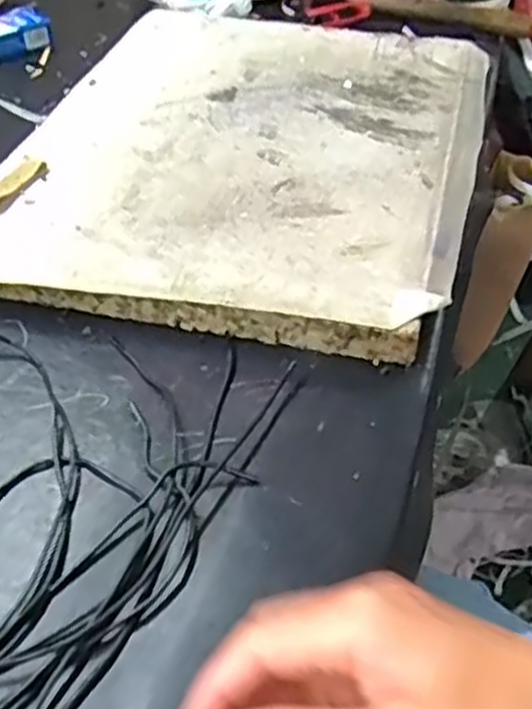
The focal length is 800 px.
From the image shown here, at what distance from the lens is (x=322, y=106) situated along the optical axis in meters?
0.623

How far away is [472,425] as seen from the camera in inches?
51.73

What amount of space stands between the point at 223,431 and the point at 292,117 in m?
0.297

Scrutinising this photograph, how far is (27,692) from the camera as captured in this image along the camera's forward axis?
0.319 m

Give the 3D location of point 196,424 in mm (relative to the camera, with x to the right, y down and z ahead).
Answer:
(-36, 36, 416)

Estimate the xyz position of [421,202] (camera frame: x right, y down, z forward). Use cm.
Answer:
(10.1, -9.9, 51.6)

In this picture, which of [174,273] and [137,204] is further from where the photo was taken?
[137,204]

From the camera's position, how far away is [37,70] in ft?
2.391

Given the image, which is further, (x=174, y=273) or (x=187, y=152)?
(x=187, y=152)

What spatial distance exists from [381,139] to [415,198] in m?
0.085

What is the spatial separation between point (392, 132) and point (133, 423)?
31.2 cm

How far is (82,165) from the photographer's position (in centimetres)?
55.4

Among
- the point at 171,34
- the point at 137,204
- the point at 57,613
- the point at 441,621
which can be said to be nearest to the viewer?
the point at 441,621

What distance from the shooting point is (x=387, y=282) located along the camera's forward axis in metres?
0.460

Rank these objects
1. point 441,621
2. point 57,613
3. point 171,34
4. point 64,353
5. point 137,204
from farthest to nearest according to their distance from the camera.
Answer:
point 171,34 > point 137,204 > point 64,353 > point 57,613 > point 441,621

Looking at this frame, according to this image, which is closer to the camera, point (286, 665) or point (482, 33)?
point (286, 665)

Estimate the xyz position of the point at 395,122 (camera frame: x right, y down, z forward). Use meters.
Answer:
(0.098, -0.176, 0.603)

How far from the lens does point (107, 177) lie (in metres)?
0.542

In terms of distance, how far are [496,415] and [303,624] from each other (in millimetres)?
1148

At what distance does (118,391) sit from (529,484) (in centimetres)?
88.1

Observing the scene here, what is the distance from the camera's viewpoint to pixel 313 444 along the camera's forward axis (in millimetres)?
402

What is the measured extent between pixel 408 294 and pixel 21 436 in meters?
0.221

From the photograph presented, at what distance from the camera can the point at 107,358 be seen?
17.96 inches
